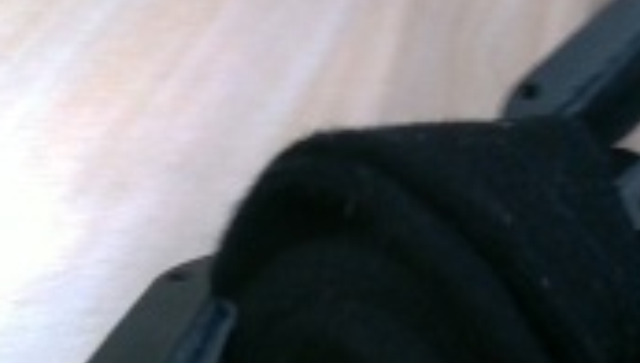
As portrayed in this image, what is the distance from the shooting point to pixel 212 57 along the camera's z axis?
0.138 meters

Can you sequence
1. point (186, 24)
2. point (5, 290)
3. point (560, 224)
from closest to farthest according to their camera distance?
1. point (560, 224)
2. point (5, 290)
3. point (186, 24)

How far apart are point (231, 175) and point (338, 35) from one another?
4.0 cm

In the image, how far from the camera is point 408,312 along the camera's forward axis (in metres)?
0.076

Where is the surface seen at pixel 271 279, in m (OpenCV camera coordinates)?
(-0.005, 0.010, 0.083)

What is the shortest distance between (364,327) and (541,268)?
0.70 inches

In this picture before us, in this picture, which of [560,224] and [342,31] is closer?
[560,224]

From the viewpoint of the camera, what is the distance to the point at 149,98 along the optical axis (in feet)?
0.422

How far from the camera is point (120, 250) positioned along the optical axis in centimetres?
11.3

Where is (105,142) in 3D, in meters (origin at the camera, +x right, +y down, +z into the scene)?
(-0.031, -0.005, 0.121)

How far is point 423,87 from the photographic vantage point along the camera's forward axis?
0.501 ft

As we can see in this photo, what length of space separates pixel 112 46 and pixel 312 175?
0.063 metres

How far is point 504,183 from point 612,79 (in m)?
0.040

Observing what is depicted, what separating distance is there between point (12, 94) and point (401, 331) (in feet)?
0.240

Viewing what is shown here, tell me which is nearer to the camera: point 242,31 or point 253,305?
point 253,305

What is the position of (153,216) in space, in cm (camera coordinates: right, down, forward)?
(-2.4, 0.5, 11.8)

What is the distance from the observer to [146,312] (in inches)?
3.35

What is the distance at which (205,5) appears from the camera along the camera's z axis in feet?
0.471

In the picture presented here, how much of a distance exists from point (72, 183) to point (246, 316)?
4.4cm

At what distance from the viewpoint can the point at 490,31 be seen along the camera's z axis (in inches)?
6.67

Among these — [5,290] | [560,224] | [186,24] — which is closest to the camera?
[560,224]

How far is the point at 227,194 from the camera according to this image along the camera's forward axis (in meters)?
0.124

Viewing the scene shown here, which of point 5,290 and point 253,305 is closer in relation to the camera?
point 253,305
